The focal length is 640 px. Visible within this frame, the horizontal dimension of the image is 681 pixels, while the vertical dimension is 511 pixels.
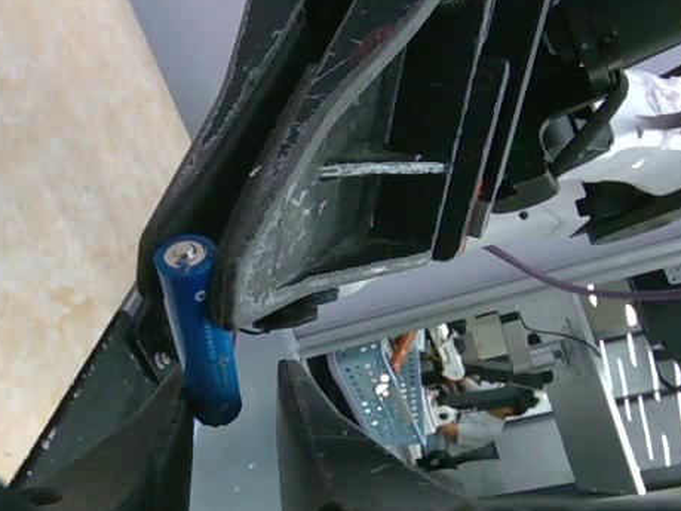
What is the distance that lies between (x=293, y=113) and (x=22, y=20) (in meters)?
0.428

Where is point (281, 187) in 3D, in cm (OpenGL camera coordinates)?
(-1.0, 1.1, -10.9)

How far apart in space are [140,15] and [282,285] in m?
0.711

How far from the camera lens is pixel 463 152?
0.535 feet

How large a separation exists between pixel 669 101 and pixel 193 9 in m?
0.526

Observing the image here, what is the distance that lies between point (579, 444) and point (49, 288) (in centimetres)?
96.0

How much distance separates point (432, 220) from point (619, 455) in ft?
3.267

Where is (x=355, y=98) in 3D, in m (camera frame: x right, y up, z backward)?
(0.002, 0.029, -0.123)

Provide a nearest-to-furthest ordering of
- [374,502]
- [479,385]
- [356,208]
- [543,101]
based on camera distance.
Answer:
[374,502]
[356,208]
[543,101]
[479,385]

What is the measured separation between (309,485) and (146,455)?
24 mm

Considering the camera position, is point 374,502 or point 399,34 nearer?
point 374,502

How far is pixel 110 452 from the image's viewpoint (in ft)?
0.283

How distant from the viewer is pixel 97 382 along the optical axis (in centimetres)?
40.7

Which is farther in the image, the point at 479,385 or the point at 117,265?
the point at 479,385

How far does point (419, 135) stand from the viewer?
16.1 centimetres

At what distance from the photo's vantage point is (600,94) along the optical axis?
0.895ft

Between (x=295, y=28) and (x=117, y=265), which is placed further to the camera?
(x=117, y=265)

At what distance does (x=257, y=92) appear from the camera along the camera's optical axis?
0.122 m

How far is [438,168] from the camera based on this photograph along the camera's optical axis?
0.517 ft

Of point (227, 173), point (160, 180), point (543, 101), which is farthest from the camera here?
point (160, 180)

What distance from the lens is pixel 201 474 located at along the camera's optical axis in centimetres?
50.6

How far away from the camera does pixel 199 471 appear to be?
50.4cm

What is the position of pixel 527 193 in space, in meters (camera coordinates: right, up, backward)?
(0.080, 0.026, -0.298)
